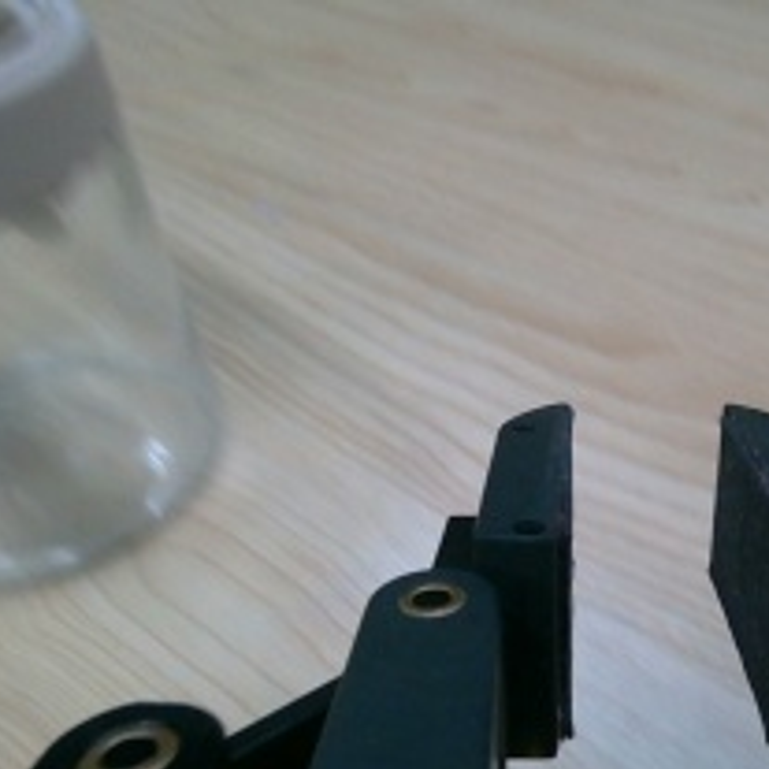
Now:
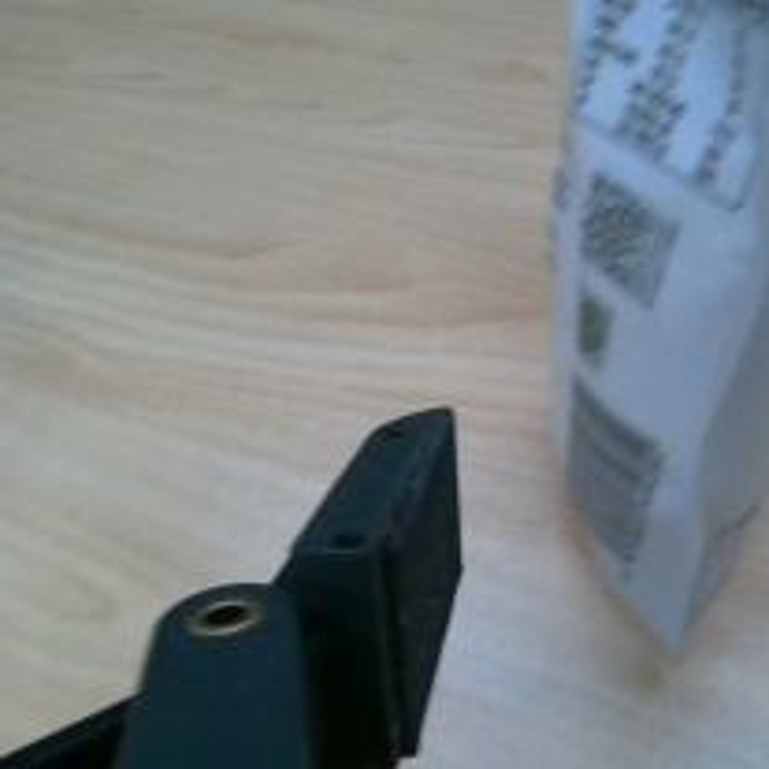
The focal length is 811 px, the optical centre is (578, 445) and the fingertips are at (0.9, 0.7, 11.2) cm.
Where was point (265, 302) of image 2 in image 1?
[655, 424]
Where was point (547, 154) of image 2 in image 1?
out of view
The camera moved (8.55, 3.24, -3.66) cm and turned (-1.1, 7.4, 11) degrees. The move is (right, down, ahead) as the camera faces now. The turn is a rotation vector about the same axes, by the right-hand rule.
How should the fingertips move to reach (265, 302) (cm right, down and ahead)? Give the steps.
In image 1: (655, 424)
Lens distortion: small
With the camera's turn undone = (655, 424) rotated by (1.1, -7.4, -11) degrees = (544, 404)
Shift in x = 544 - 265 = 279 px
Pixels from centre = 544 - 578 = -34 px
Depth = (focal length · move right - pixels from centre · move ahead) / shift = (811 · 8.55 - (-34) · (-3.66)) / 279 = (6934.05 - 124.44) / 279 = 6809.61 / 279 = 24.4 cm
Right of the camera = (x - centre x) · depth / focal length = (265 - 578) · 24.4 / 811 = -9.4 cm
Down from the camera = (y - centre y) · depth / focal length = (302 - 445) · 24.4 / 811 = -4.3 cm
From the fingertips = (right, down, depth) - fingertips = (-9.4, -4.3, 24.4) - (0.9, 0.7, 11.2) = (-10.3, -5.0, 13.2) cm
Would closing now pinch that exact spot? no
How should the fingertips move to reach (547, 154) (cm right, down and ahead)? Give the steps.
In image 1: out of view, so can't triangulate
Depth ≈ 31.1 cm
Right of the camera = (x - centre x) · depth / focal length = (547 - 578) · 31.1 / 811 = -1.2 cm
Down from the camera = (y - centre y) · depth / focal length = (154 - 445) · 31.1 / 811 = -11.2 cm
From the fingertips = (right, down, depth) - fingertips = (-1.2, -11.2, 31.1) - (0.9, 0.7, 11.2) = (-2.1, -11.9, 19.9) cm
Would closing now pinch that exact spot? no
